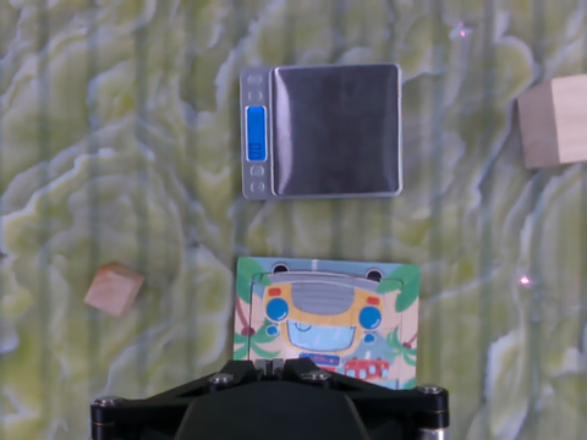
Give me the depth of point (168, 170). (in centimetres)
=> 45.1 cm
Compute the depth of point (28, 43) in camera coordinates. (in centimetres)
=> 44.9 cm
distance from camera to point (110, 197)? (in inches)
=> 17.8 in
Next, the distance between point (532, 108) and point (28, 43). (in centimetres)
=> 40.3 cm
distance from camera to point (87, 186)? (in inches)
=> 17.7 in
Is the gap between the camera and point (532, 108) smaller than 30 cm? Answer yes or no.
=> no
